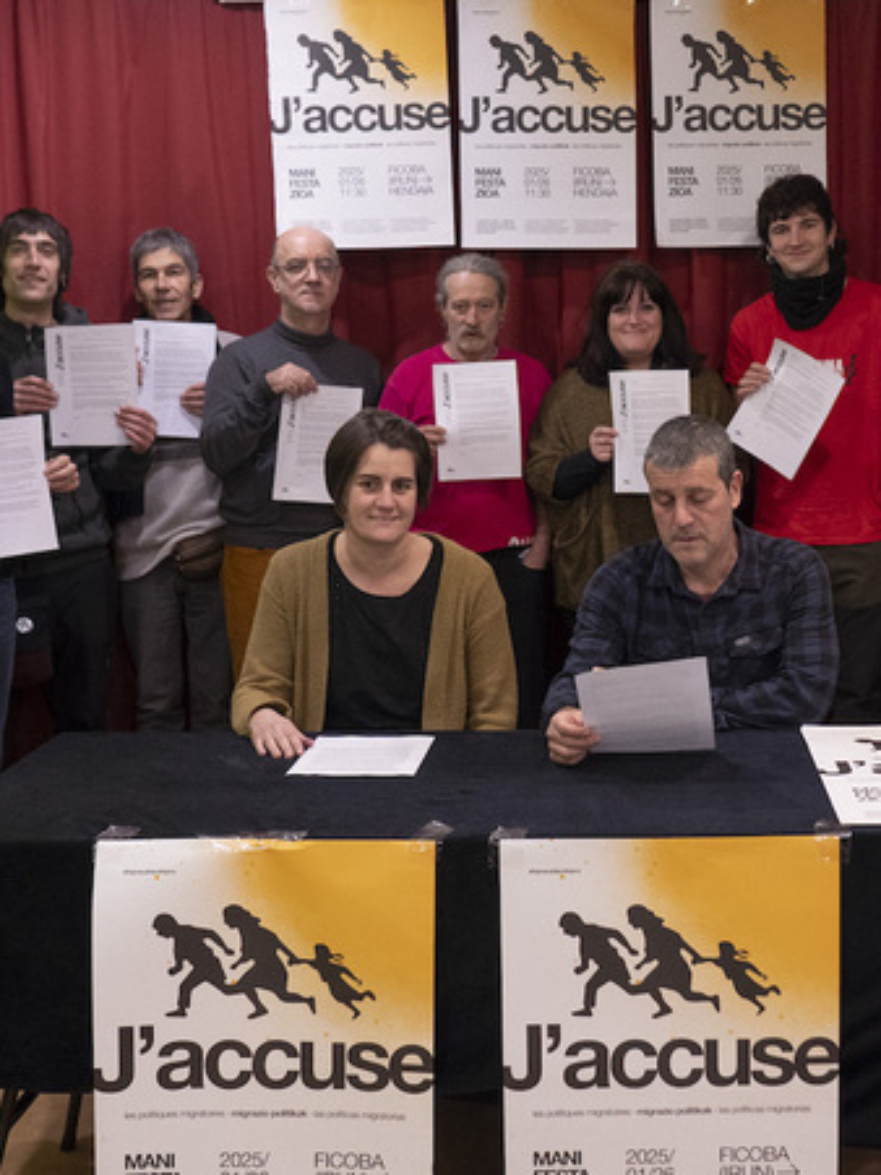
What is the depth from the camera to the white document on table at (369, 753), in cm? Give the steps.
Edge pixels: (297, 758), (426, 756)
Real size across the line of sight ≈ 23.5 cm
Size in pixels = √((426 - 297)² + (758 - 756)²) = 129 px
Focal length ≈ 1440 px
Depth = focal length × real size / size in pixels = 1440 × 23.5 / 129 = 262.3 cm
